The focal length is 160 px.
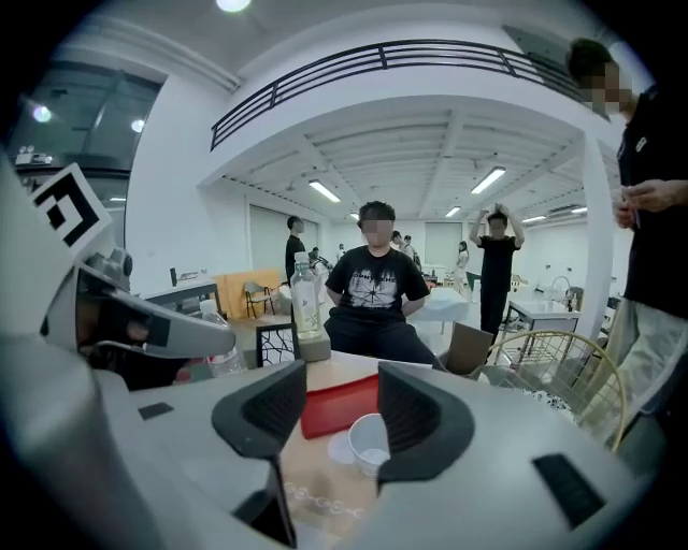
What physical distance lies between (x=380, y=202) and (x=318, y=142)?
6.165 ft

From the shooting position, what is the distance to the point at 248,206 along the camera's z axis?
2967 mm

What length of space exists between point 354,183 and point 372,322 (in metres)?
3.475

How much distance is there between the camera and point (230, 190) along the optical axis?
8.370ft

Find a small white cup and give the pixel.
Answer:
(369, 443)

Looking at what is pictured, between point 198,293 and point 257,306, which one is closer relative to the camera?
point 198,293

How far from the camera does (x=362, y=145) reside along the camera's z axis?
199.0 centimetres

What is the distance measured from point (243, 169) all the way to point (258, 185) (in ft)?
2.473

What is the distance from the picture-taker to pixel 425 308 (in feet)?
5.744

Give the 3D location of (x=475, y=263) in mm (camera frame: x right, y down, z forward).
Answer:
(4209, -491, 4368)

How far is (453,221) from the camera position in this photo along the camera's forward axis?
457.5cm

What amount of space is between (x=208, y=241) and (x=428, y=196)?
4.932 meters

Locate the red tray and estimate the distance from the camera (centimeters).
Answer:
[332,406], 27.3 centimeters

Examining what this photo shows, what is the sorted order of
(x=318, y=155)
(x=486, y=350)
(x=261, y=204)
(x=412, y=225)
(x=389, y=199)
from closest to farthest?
(x=486, y=350)
(x=318, y=155)
(x=261, y=204)
(x=389, y=199)
(x=412, y=225)

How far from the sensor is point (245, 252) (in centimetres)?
306.5

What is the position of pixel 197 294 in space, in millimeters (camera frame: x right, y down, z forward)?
(-1300, 140, 1140)

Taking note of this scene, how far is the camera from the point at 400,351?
640mm

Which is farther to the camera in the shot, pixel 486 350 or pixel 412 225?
pixel 412 225

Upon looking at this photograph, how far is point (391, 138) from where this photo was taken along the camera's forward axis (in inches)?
70.39
